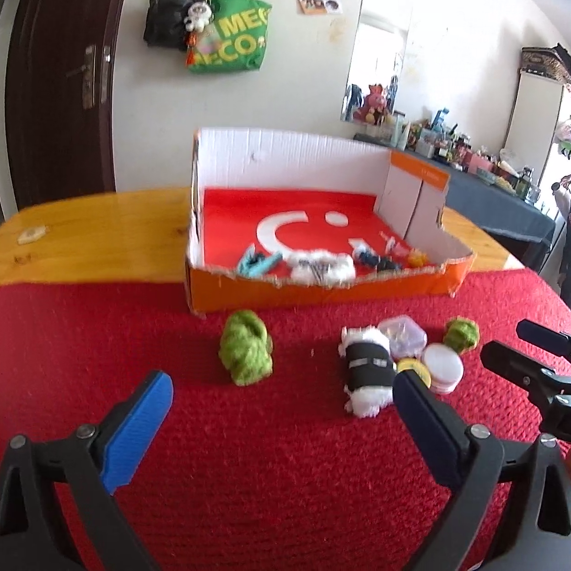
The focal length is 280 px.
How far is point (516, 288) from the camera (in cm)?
31.6
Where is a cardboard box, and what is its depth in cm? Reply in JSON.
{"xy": [407, 187], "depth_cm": 33.8}
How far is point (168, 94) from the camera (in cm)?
97.4
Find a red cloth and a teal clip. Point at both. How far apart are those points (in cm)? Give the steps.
Red cloth: at (264, 475), depth ~ 12.5 cm
Teal clip: at (254, 264), depth ~ 23.7 cm
Difference in the image plane ~ 12.1 cm
Depth difference = 23.7 - 12.5 = 11.2 cm
Distance = sqrt(difference in the image plane**2 + depth difference**2) = sqrt(12.1**2 + 11.2**2) = 16.5 cm
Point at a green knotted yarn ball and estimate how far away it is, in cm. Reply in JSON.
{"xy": [247, 347], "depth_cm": 15.8}
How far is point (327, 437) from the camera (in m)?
0.15
